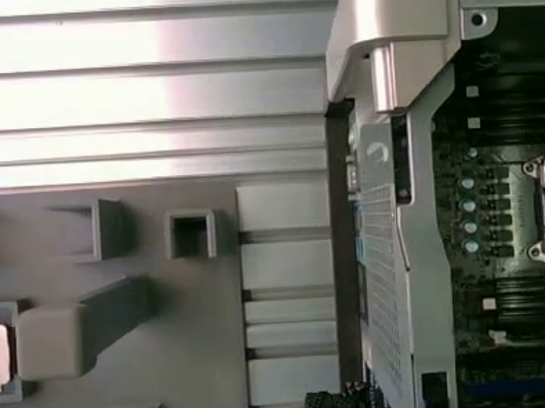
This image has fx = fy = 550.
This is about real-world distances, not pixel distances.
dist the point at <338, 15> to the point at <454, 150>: 0.150m.
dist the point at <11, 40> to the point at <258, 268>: 0.233m.
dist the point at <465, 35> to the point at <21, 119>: 0.304m.
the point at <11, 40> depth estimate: 0.385m.
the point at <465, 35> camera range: 0.209m.
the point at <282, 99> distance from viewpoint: 0.379m.
